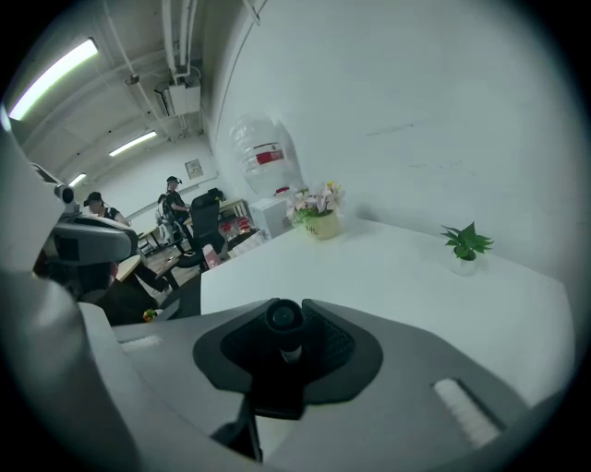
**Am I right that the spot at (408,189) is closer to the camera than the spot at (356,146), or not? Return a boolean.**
true

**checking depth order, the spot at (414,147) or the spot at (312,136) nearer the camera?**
the spot at (414,147)

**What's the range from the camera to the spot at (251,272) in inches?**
15.5 inches

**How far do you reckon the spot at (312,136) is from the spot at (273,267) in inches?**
23.7 inches

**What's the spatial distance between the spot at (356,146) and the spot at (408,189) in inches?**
9.3 inches

